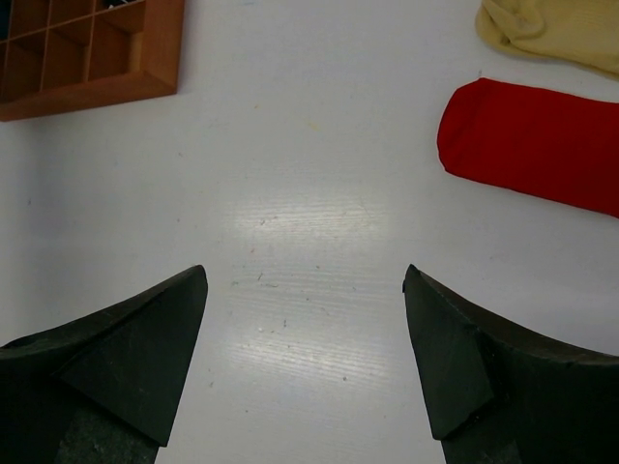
A horizontal line sweeps down the photo from the top edge. Which of the tan-yellow sock at x=576, y=31 or the red sock at x=546, y=144 does it touch first?
1. the red sock
2. the tan-yellow sock
-> 2. the tan-yellow sock
Which word, right or left, makes 'the red sock at x=546, y=144 is not to the ___ of the gripper' false from the camera's view?
1. left
2. right
-> 2. right
Suppose the red sock at x=546, y=144 was the goal and the gripper had been traveling to the right as the camera sees it. Has it overshot or stopped short?
1. overshot
2. stopped short
-> 2. stopped short
In a vertically flipped version of this photo, is the tan-yellow sock at x=576, y=31 on the left or right?
1. right
2. left
-> 1. right
